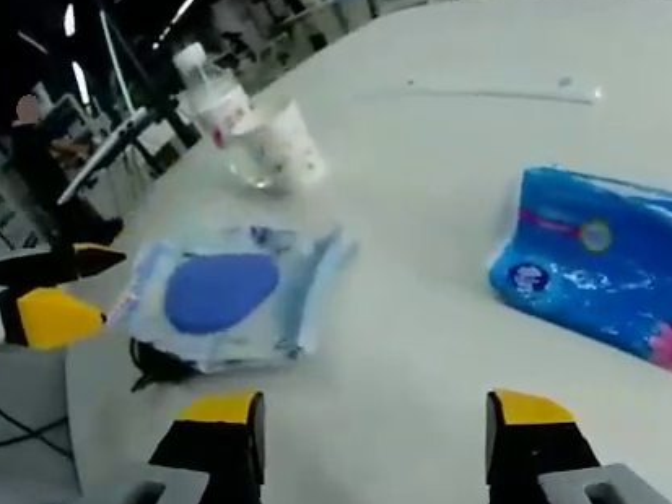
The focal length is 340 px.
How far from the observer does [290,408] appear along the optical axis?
179mm

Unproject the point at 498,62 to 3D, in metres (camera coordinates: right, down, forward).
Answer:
(0.197, -0.235, 0.344)

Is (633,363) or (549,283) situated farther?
(549,283)

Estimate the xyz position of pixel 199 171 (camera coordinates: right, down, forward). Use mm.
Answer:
(-243, -139, 564)

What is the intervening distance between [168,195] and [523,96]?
0.566 metres

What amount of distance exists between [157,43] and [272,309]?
17.888ft

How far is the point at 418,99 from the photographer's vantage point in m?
0.357

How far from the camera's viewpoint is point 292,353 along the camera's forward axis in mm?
177

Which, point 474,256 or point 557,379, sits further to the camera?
point 474,256

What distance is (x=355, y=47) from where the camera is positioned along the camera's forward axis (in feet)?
2.273

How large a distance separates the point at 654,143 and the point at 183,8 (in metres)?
5.493

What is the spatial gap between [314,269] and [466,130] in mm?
184

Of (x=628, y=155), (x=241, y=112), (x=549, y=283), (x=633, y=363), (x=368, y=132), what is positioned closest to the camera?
(x=633, y=363)

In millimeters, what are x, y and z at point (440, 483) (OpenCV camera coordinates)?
(42, 100, 118)

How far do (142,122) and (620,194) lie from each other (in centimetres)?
77.8

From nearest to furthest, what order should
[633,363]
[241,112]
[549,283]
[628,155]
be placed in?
[633,363] < [549,283] < [628,155] < [241,112]

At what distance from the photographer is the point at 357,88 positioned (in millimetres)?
475

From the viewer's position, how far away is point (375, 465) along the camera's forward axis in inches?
5.40

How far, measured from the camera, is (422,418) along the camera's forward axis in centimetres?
14.3

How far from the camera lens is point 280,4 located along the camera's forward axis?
12.608ft

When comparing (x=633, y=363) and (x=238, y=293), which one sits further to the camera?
(x=238, y=293)

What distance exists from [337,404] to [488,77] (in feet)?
1.194

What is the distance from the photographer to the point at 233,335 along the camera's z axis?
8.35 inches
